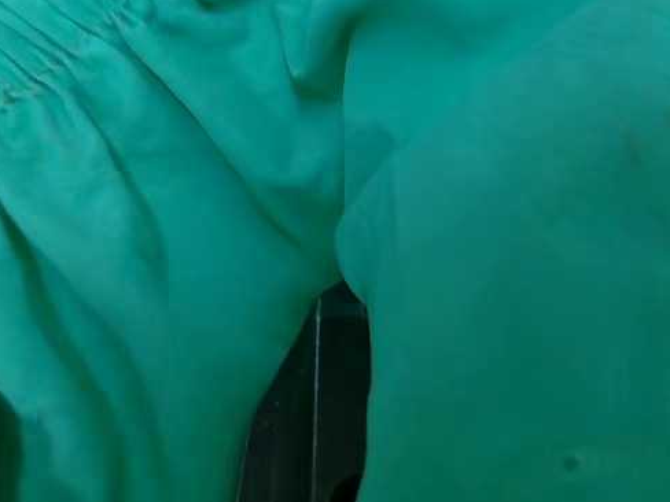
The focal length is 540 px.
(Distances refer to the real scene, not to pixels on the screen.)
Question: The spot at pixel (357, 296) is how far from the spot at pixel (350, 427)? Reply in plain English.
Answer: Roughly 17 mm in a straight line.

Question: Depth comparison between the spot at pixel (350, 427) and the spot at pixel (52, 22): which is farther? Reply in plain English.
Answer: Looks like the spot at pixel (52, 22).

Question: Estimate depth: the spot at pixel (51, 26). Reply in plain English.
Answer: Estimated at 84 mm.

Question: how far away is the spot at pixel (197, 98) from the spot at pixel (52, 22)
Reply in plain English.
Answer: Straight line: 26 mm.

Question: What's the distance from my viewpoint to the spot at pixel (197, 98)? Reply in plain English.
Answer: 85 mm, roughly.

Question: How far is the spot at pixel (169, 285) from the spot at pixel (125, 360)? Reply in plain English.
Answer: Straight line: 12 mm.

